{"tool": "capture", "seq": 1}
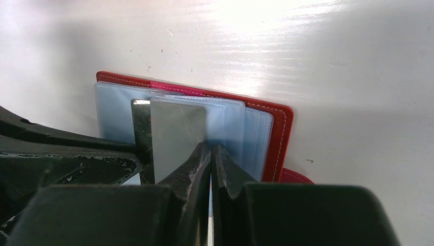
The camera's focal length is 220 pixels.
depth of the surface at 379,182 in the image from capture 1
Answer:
~12.1 cm
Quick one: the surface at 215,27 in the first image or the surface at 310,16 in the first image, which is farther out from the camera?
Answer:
the surface at 215,27 in the first image
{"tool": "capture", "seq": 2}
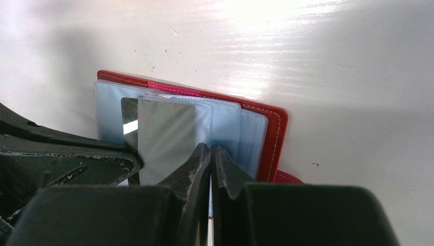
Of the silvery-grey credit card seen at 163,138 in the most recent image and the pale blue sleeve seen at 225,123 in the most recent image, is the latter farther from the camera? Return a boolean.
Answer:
false
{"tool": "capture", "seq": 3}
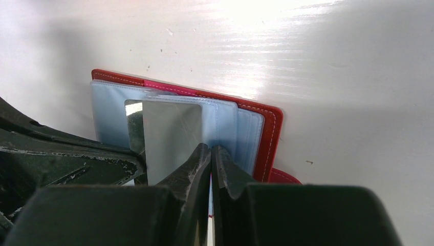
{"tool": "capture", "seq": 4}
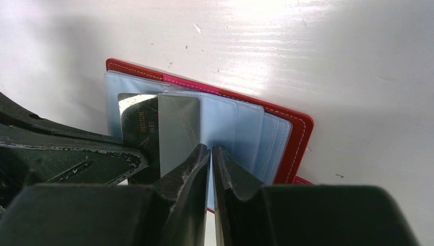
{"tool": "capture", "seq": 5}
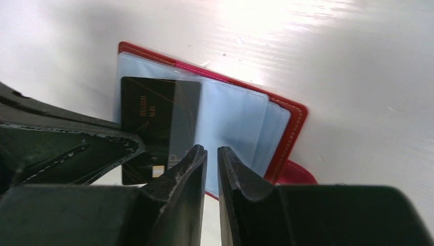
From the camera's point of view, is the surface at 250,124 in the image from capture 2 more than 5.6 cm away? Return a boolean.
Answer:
true
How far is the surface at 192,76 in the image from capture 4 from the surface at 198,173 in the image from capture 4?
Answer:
~7.2 cm
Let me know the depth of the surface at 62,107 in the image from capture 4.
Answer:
~23.7 cm
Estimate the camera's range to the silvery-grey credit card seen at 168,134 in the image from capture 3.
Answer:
~15.6 cm
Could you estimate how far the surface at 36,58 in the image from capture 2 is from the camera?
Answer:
~22.6 cm
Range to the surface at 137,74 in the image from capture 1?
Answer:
~16.9 cm
